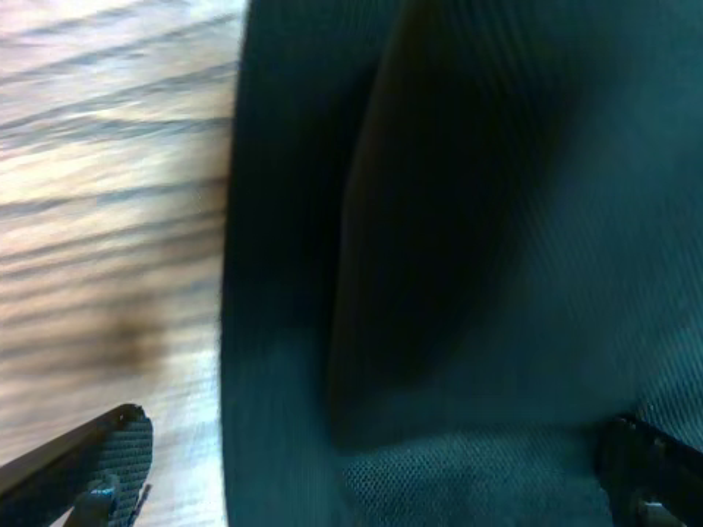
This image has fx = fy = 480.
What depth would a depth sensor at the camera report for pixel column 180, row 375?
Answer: About 11.1cm from the camera.
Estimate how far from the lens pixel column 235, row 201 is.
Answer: 10.0cm or so.
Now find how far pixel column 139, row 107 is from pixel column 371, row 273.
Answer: About 5.6cm, straight-line.
